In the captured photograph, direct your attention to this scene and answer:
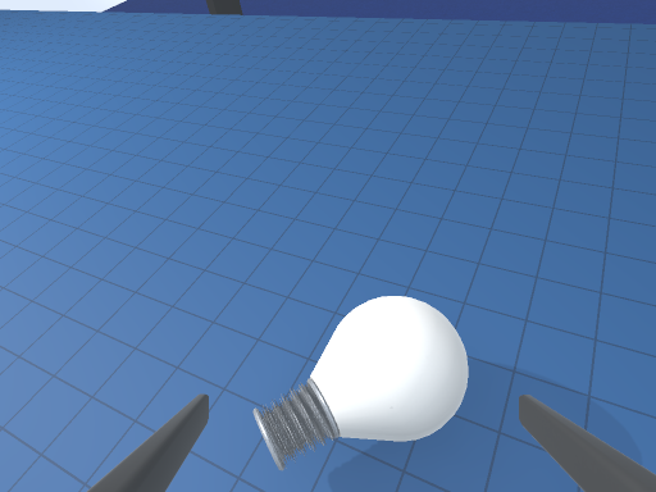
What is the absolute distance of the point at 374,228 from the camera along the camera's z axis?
29.4 cm

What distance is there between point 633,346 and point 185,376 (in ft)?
0.725

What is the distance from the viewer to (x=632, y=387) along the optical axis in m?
0.197

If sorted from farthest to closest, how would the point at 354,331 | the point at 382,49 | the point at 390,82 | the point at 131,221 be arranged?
the point at 382,49
the point at 390,82
the point at 131,221
the point at 354,331

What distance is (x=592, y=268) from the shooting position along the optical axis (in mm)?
247

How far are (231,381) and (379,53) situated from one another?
0.413 meters

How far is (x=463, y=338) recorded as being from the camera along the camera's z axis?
226mm

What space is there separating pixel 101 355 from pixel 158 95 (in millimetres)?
347

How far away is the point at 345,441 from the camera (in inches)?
7.75

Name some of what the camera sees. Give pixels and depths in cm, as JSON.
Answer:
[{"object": "bulb", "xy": [374, 381], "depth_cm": 16.1}]

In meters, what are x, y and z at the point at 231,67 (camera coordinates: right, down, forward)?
(-0.116, -0.214, 0.532)

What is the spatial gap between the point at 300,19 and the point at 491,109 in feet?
1.187

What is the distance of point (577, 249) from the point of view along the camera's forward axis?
0.258 m

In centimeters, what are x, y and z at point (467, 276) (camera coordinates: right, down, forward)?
(8.0, 1.7, 25.5)

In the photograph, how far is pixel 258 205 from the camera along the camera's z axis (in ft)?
1.079

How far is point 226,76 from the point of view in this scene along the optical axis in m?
0.514

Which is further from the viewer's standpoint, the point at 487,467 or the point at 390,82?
the point at 390,82

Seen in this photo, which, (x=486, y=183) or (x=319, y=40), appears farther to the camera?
(x=319, y=40)
